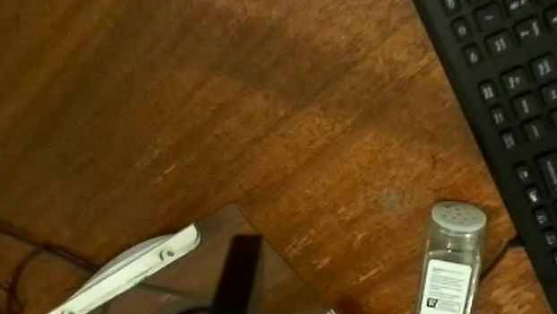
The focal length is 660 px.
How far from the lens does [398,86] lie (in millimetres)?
462

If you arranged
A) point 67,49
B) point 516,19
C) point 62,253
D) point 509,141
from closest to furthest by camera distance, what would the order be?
point 516,19 < point 509,141 < point 67,49 < point 62,253

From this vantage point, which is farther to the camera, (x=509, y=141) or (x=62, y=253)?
(x=62, y=253)

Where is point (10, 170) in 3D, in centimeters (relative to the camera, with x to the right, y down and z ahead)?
(-22.3, 1.2, 56.1)

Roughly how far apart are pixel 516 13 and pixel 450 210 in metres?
0.149

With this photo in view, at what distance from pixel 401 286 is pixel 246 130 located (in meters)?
0.181

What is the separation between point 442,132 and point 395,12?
0.093 m

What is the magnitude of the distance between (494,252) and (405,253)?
69mm

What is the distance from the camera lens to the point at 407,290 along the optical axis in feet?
1.750

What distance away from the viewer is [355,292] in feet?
1.786

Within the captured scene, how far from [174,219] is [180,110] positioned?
98 mm

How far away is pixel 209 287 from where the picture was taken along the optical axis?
1.868 ft

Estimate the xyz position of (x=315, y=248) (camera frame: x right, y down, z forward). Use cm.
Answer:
(3.1, 7.5, 53.4)

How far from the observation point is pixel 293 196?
516 mm

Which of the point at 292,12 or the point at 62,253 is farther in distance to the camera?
the point at 62,253

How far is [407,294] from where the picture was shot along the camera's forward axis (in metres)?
0.535

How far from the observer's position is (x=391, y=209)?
0.504 metres

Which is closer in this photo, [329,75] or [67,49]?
[329,75]

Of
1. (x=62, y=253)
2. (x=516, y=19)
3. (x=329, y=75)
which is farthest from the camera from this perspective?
(x=62, y=253)

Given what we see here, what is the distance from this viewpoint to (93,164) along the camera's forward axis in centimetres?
54.1

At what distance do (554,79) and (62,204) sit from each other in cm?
40.0

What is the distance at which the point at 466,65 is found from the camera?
16.69 inches

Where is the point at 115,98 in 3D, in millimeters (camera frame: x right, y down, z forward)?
(-123, -44, 510)
